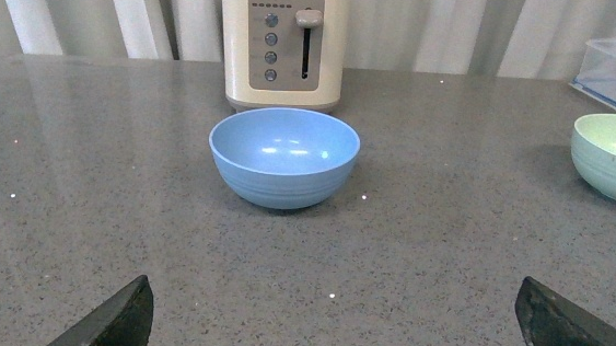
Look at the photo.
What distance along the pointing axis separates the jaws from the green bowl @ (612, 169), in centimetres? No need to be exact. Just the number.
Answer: 28
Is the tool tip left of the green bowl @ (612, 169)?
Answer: Yes.
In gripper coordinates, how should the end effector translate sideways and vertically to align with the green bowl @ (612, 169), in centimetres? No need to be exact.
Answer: 29 to the right, 10 down
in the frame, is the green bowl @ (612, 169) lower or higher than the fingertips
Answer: Higher.
